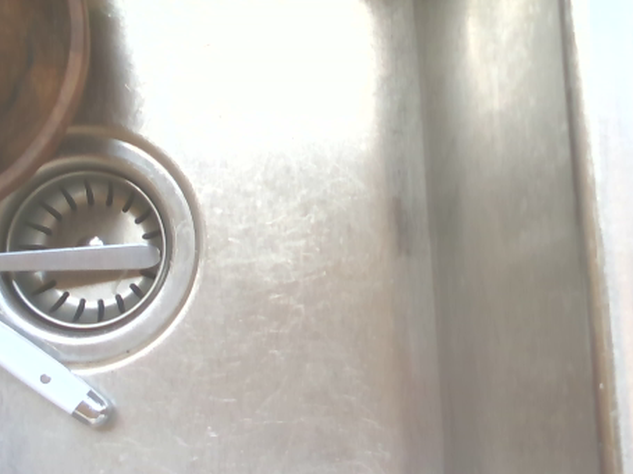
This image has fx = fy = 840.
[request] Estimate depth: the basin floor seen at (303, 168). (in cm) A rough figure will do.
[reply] 36 centimeters
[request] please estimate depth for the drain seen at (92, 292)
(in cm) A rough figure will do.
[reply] 36 centimeters
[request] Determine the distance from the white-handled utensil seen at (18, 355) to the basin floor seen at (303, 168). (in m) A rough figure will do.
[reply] 0.14 meters
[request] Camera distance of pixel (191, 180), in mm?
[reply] 361 millimeters
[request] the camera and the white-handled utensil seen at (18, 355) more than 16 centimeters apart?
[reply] Yes
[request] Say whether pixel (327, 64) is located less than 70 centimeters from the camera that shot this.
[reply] Yes
